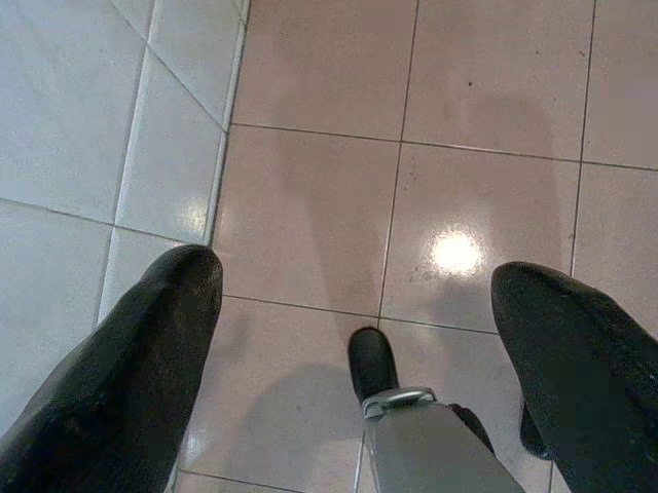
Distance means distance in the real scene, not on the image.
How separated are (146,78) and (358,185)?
341mm

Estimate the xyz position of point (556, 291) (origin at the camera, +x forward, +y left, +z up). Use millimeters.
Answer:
(78, -42, -9)

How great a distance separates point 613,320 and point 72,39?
398mm

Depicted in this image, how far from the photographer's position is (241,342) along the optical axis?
666 mm

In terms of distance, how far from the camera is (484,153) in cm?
65.2

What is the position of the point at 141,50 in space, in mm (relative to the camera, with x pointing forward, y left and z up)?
(412, 188, 191)

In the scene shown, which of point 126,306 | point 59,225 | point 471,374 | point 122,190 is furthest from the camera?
point 471,374

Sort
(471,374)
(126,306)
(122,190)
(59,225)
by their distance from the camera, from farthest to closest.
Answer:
(471,374)
(122,190)
(59,225)
(126,306)

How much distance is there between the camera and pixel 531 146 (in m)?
0.647

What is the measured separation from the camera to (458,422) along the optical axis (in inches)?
10.76

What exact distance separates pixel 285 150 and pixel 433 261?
29.5 centimetres

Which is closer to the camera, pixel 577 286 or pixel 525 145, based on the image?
pixel 577 286

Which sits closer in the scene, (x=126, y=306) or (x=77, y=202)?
(x=126, y=306)

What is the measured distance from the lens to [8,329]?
0.987 ft

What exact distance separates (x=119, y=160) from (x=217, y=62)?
0.261 m

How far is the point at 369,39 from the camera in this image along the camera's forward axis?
0.683 m

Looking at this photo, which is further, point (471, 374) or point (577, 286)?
point (471, 374)

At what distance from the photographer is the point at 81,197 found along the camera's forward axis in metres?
0.358

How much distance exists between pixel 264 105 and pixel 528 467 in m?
0.694

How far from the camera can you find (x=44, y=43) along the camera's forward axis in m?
0.302

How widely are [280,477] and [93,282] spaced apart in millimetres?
441

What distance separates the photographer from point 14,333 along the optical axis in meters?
0.306

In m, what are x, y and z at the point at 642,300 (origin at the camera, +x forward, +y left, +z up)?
(0.616, -0.462, -0.084)
